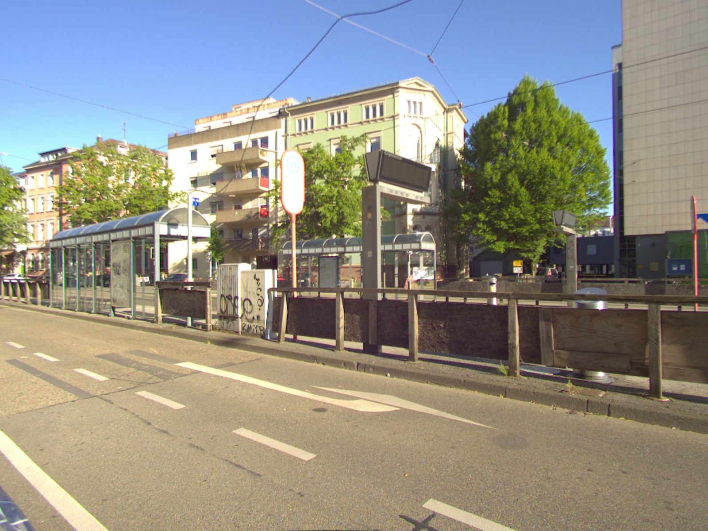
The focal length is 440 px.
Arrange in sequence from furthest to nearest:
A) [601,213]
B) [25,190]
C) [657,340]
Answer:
[25,190] > [601,213] > [657,340]

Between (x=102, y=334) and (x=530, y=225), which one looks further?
(x=530, y=225)

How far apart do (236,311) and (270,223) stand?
1288 inches

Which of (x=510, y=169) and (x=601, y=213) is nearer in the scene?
(x=510, y=169)

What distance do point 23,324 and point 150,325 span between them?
495 cm

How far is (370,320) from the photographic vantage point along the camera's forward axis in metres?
6.96

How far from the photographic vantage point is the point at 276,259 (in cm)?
4787

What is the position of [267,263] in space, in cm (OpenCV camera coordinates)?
(-921, -19, 4676)

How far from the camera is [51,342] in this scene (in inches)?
360

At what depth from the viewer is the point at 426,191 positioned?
8205 mm

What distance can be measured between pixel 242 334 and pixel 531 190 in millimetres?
29398

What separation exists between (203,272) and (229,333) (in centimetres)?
3749

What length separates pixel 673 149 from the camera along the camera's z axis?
32.9 meters

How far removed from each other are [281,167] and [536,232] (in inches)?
1048

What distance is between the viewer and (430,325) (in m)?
6.27

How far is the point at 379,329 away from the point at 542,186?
25253mm

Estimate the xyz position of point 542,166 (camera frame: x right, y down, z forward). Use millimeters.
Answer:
(11763, -6030, 28245)

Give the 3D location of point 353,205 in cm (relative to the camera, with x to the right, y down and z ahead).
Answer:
(-5, -398, 3034)

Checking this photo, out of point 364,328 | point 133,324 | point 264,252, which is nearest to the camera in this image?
point 364,328

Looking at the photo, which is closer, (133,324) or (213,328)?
(213,328)

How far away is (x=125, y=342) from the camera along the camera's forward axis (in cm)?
910

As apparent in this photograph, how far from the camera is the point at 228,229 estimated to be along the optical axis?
4308 cm

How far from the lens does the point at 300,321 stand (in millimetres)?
7927
